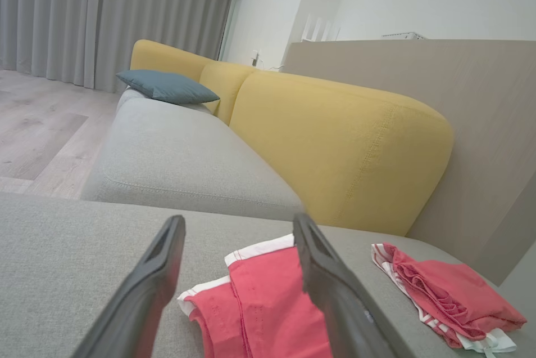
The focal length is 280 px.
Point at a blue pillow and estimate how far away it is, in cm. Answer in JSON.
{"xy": [168, 87], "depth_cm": 158.2}
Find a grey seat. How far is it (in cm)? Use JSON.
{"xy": [5, 264], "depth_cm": 25.8}
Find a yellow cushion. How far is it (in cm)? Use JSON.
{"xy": [353, 141], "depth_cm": 69.9}
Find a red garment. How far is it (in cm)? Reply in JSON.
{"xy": [445, 287], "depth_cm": 37.2}
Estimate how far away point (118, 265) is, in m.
0.296
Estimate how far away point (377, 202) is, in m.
0.721
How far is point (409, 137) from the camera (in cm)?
65.6
